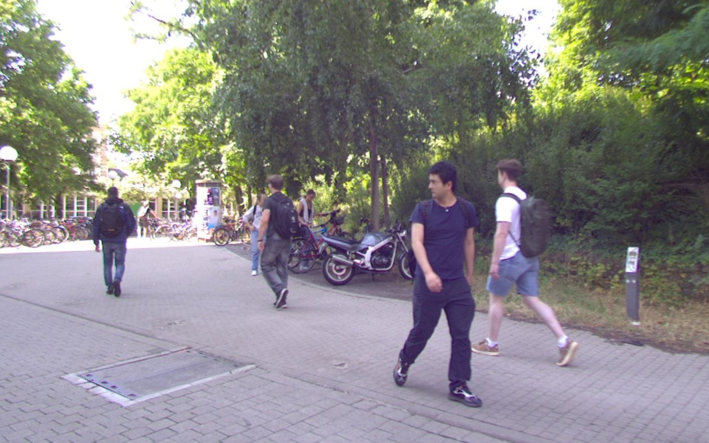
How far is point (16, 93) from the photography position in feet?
97.0

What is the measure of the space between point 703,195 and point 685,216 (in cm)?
57

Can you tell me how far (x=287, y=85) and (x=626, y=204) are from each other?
6805mm

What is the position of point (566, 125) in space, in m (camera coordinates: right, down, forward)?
(3.74, -1.65, 9.53)

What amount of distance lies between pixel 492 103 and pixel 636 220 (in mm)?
3081

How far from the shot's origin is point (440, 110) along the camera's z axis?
31.9ft

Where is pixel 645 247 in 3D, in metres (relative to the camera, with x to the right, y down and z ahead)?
(4.07, 0.35, 7.57)

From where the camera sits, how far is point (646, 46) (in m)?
5.42

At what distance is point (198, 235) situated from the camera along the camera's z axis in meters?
24.8

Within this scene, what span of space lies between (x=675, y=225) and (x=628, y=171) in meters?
1.24

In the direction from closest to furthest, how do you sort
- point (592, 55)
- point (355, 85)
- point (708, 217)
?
point (592, 55) < point (708, 217) < point (355, 85)

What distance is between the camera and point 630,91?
1138cm

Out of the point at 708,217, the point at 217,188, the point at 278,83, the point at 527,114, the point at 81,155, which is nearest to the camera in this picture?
the point at 708,217

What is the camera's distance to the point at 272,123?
35.9ft

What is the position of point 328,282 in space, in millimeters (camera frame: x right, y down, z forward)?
(-425, 1019, 9566)

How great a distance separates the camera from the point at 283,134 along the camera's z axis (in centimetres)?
1222

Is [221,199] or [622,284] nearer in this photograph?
[622,284]

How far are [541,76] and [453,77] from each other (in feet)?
5.79

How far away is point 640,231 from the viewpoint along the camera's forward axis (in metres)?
7.98

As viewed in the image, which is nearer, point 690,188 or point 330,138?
point 690,188

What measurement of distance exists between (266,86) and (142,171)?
47276 mm

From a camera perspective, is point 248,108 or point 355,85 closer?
point 355,85

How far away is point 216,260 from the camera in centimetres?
1425
